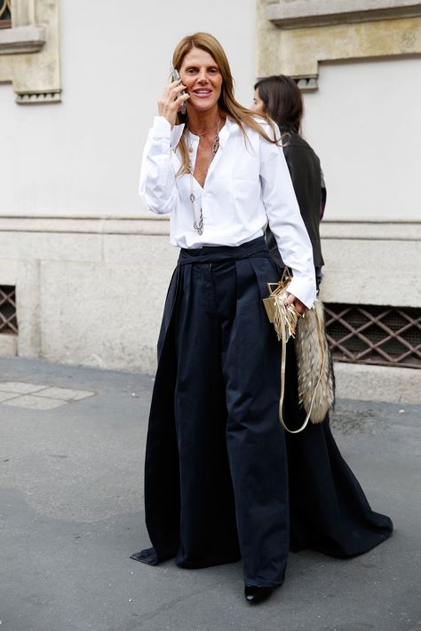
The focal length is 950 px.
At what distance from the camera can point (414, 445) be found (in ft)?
17.9

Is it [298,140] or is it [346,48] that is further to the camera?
[346,48]

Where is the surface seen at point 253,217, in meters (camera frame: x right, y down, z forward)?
(0.16, -0.37, 3.62)

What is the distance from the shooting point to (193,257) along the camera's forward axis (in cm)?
368

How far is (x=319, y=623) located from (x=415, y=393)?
3.24m

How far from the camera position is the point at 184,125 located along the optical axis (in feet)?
11.9

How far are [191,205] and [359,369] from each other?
3.19 meters

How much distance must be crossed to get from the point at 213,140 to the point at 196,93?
199 millimetres

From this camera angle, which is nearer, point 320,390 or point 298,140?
point 320,390

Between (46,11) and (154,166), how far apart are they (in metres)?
4.76

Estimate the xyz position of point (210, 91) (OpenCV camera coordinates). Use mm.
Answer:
(-2, -830, 3508)

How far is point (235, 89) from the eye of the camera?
682 centimetres

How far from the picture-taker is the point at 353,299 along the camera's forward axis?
255 inches

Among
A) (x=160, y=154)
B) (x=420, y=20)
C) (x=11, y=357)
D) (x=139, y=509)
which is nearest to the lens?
(x=160, y=154)

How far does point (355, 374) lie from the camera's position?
6.50m

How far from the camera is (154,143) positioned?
135 inches

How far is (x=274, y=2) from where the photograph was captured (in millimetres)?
6598

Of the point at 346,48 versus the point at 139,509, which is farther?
the point at 346,48

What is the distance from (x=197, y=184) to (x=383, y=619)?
5.64 ft

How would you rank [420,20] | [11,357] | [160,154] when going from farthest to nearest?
[11,357]
[420,20]
[160,154]

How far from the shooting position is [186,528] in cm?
373

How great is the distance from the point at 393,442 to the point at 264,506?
218 centimetres

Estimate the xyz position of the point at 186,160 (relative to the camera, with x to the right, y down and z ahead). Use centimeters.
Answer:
(-9, -59, 360)
